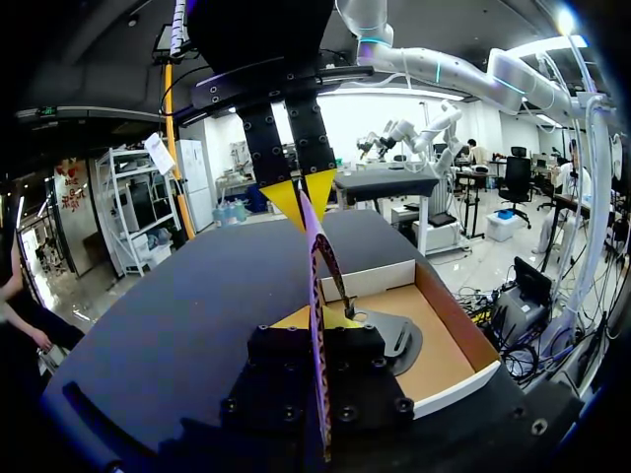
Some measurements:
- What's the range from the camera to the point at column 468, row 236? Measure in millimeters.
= 1849
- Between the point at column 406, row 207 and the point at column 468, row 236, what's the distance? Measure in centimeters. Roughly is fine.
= 81
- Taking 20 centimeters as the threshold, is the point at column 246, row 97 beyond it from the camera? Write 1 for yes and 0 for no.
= 0
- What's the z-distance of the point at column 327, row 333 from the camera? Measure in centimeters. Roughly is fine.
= 9
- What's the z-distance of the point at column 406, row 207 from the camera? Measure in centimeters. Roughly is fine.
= 211
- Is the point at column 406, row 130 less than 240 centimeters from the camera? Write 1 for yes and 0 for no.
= 1
